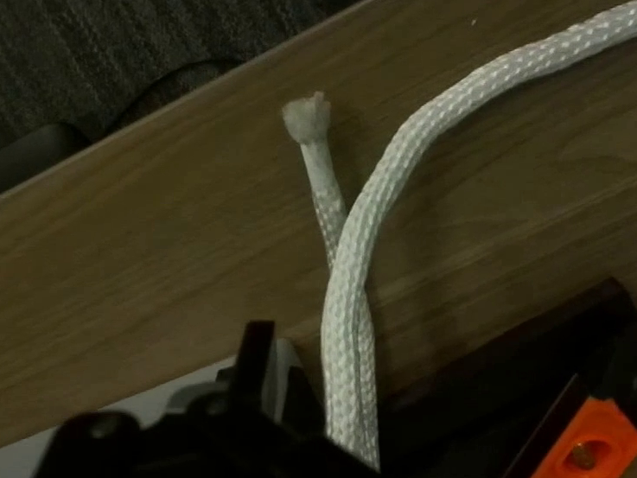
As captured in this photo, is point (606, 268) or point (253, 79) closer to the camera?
point (253, 79)

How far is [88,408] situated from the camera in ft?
1.077

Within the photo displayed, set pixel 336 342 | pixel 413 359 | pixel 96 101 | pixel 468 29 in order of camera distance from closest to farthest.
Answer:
1. pixel 336 342
2. pixel 468 29
3. pixel 413 359
4. pixel 96 101

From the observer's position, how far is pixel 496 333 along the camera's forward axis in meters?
0.308

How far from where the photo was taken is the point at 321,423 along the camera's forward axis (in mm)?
297

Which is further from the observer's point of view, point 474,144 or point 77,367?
point 77,367

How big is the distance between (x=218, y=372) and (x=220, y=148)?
0.339 ft

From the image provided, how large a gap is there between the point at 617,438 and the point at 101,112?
0.831 meters

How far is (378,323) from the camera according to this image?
30.8cm

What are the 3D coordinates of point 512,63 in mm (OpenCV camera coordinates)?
(78, -70, 254)

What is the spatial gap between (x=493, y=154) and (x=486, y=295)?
68mm

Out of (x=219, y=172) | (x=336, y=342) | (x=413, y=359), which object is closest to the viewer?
(x=336, y=342)

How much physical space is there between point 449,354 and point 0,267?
0.722 feet

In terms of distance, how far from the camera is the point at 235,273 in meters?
0.301

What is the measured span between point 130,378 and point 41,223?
8.9cm

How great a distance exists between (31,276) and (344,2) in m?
0.687

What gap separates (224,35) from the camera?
888 millimetres

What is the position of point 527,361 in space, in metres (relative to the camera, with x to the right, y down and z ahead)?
(0.099, 0.058, 0.296)

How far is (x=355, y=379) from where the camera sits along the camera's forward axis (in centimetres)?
23.0

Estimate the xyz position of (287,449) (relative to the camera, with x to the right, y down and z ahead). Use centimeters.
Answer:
(-0.5, 3.2, 9.4)

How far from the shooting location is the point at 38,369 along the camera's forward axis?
0.321 meters

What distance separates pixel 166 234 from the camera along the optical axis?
29.5 centimetres

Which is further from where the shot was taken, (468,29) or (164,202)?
(164,202)
